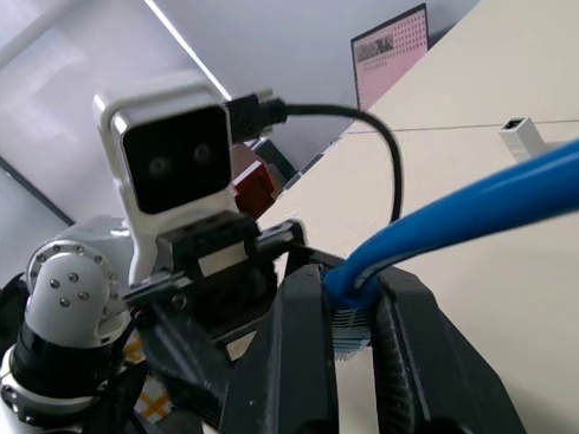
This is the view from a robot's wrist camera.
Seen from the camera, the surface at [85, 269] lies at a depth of 24.1 centimeters.
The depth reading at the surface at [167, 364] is 14.8 centimeters.
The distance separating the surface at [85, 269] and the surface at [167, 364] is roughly 11.6 centimeters.
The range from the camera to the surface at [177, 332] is 14.7 centimeters.
